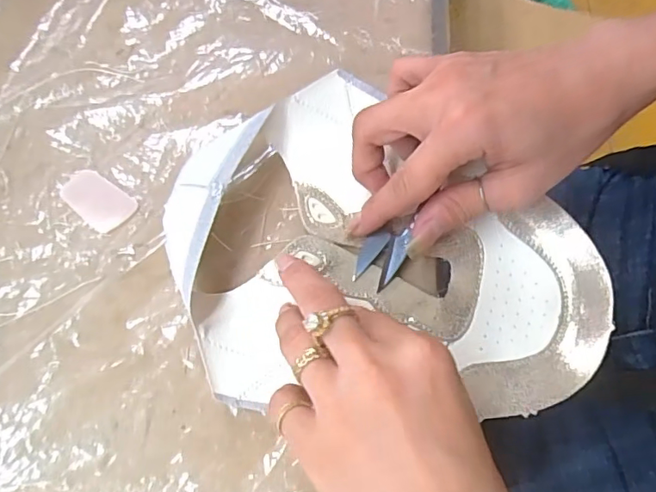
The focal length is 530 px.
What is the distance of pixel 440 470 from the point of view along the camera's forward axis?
0.178 meters

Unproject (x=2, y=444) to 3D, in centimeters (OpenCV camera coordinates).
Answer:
(-14.4, 8.7, 23.4)

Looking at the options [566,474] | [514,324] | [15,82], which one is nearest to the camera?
[514,324]

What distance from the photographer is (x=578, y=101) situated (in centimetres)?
23.0

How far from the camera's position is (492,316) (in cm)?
27.6

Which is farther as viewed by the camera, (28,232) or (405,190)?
(28,232)

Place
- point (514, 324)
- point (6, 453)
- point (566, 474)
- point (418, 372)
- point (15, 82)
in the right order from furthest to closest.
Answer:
point (566, 474) → point (15, 82) → point (514, 324) → point (6, 453) → point (418, 372)

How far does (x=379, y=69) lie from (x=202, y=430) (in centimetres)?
22.5

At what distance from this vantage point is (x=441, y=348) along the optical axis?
193 millimetres

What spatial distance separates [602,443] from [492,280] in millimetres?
151

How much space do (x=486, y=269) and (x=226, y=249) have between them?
5.47 inches

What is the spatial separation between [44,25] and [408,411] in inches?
12.39

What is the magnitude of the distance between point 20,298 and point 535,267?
26.7cm

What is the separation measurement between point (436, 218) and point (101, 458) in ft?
0.623

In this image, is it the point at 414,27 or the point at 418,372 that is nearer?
the point at 418,372

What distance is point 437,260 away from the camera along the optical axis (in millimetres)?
282

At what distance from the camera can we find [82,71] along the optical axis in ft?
1.029

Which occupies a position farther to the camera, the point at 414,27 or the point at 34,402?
the point at 414,27

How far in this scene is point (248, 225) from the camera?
0.942 feet

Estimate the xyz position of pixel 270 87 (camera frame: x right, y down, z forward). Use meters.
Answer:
(-0.034, -0.093, 0.312)

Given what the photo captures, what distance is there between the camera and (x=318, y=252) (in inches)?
10.91

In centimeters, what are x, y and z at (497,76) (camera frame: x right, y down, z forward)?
(7.5, -7.5, 23.5)

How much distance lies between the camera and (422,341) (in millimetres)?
193
